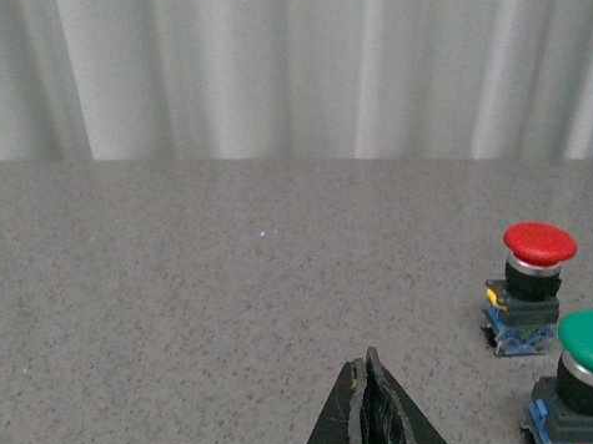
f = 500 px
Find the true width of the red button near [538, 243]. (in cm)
3.6 centimetres.

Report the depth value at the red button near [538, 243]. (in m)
0.272 metres.

